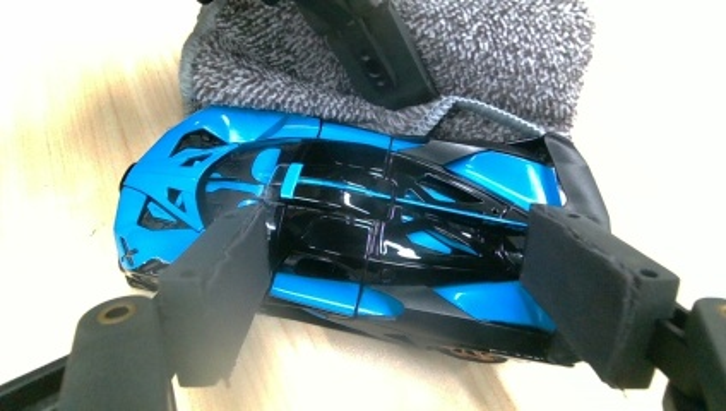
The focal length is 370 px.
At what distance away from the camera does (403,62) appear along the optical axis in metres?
0.121

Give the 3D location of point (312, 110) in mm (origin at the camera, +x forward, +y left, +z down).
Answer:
(129, 17, -33)

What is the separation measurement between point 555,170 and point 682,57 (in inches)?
5.63

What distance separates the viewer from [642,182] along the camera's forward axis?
150 mm

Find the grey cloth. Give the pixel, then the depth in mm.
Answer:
(478, 59), 124 mm

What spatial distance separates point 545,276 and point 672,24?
207 millimetres

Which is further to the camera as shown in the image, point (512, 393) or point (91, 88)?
point (91, 88)

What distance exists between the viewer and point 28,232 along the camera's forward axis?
0.136m

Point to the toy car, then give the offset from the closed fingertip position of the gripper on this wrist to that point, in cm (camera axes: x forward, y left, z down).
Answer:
(343, 249), offset (-1.2, 1.4, 0.5)

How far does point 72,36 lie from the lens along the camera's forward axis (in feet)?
0.616

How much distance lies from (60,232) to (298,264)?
103 millimetres

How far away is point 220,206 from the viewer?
99 millimetres

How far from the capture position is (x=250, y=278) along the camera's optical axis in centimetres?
8.0

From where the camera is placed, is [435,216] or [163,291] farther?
[435,216]

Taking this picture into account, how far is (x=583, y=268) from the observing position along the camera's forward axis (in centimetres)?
6.7

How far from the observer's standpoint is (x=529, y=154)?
0.381 feet

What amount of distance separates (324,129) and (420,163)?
3.4 centimetres

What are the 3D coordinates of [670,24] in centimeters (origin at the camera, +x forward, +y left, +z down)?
(19.7, -16.4, -9.6)

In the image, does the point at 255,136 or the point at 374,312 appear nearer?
the point at 374,312
